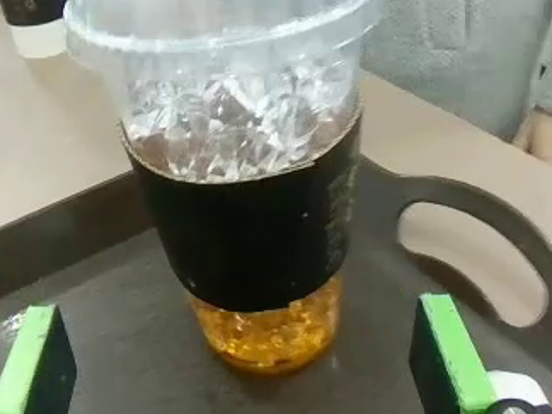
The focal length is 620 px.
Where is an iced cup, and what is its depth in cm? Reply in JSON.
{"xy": [224, 5], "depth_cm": 14.4}
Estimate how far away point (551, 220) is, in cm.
30.4
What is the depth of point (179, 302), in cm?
26.6
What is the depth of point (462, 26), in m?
0.452
